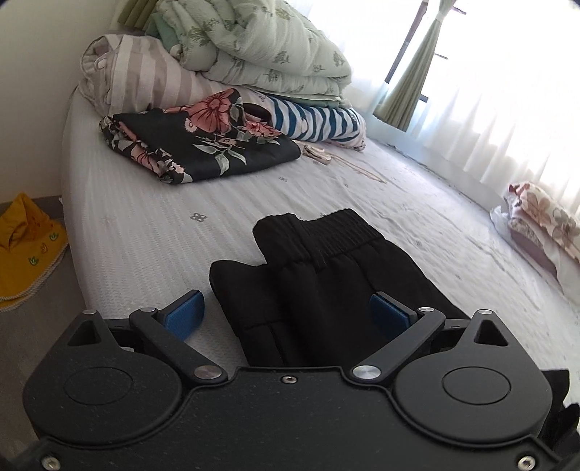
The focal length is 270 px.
Need depth of point 255,12 from the camera. No need to be exact. Reply in plain English.
Answer: The z-distance from the camera to point 255,12 is 13 inches.
Range to point 330,10? No need to be exact. Reply in plain English.
Answer: The range from the camera to point 330,10 is 35 inches.
Which is nearer to the camera, would you say: point 420,252 or point 211,247? Reply in plain English.
Answer: Point 420,252 and point 211,247 differ in depth, and the closer of them is point 211,247.
Pick the nearer of point 230,296 and point 351,91. Reply in plain English.
Answer: Between point 230,296 and point 351,91, the one closer to the camera is point 230,296.
What's the depth to point 411,236? No need to be exact. Reply in plain English.
Answer: Along the camera's viewing axis, point 411,236 is 16 inches out.
